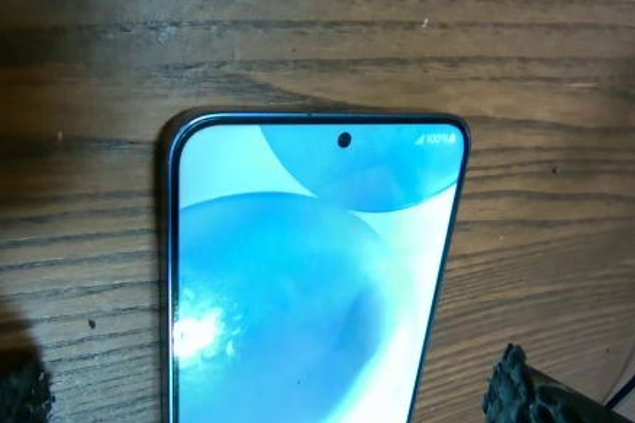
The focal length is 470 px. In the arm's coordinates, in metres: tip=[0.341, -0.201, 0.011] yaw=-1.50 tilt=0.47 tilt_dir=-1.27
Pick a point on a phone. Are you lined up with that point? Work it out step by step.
Phone: pixel (309, 303)
Where the gripper would land: (241, 344)
Error right in the image ≈ 0.017 m
Error up in the image ≈ 0.007 m
Image right, in the arm's axes = (cos(yaw), sin(yaw)) = (cos(-1.50), sin(-1.50)) = (0.071, -0.997)
Image up, in the arm's axes = (-sin(yaw), cos(yaw)) = (0.997, 0.071)
Move = error right × image right + error up × image up = 0.017 × (0.071, -0.997) + 0.007 × (0.997, 0.071) = (0.008, -0.016) m
Target = tip + move = (0.341, -0.201) + (0.008, -0.016) = (0.349, -0.217) m
Distance to move = √(0.008² + (-0.016)²) = 0.018 m
Lined up (within 0.02 m)? 0.018 < 0.02, so yes
